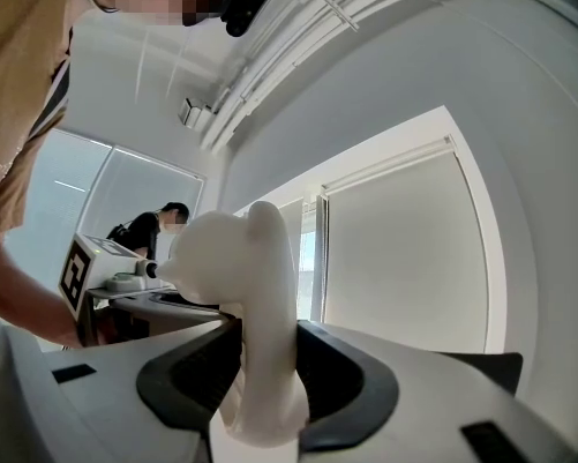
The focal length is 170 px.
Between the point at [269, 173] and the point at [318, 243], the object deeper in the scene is the point at [269, 173].
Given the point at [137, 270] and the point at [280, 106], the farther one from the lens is the point at [280, 106].
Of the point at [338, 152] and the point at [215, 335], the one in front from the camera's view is the point at [215, 335].
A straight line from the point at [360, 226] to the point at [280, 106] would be 60.7 inches long.
